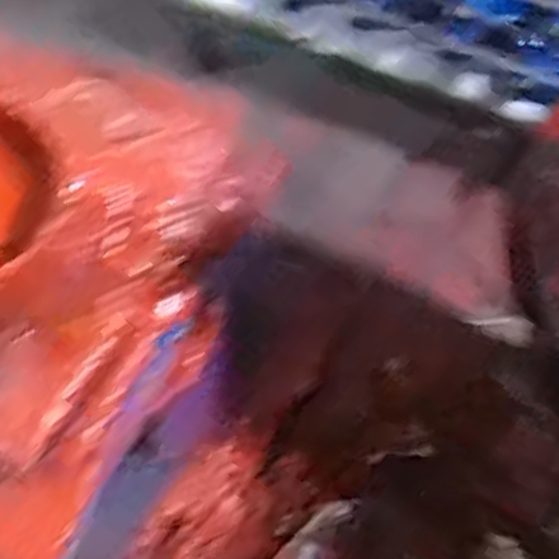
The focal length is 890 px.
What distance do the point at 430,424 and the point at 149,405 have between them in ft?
1.038

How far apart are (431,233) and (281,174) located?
17.9cm

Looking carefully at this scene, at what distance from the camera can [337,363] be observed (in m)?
0.891

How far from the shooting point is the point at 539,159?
0.891 m

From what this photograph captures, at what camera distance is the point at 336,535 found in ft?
2.749

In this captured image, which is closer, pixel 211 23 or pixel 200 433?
pixel 200 433

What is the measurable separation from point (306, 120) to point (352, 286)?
0.215m

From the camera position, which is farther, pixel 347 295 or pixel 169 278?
pixel 347 295

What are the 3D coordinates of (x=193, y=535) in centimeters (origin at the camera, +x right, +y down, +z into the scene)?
(-8.3, 25.0, 86.7)

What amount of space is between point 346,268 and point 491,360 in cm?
17.5

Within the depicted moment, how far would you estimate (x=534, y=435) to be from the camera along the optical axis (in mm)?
875

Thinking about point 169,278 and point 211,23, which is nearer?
point 169,278

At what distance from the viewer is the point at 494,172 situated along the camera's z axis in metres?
0.939

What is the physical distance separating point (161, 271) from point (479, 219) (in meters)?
0.463

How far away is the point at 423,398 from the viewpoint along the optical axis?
0.888 metres

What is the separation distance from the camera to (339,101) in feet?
3.161

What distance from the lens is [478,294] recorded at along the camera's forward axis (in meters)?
0.984

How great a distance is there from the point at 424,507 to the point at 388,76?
1.418ft

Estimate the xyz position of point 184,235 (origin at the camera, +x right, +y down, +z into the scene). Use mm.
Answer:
(-64, -29, 625)

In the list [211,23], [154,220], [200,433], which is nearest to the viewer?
[154,220]

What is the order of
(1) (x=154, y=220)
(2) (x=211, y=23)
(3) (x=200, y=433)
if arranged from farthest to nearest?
(2) (x=211, y=23), (3) (x=200, y=433), (1) (x=154, y=220)

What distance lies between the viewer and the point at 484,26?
2.512 feet

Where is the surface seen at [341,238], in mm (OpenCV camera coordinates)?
(71, -46, 1015)
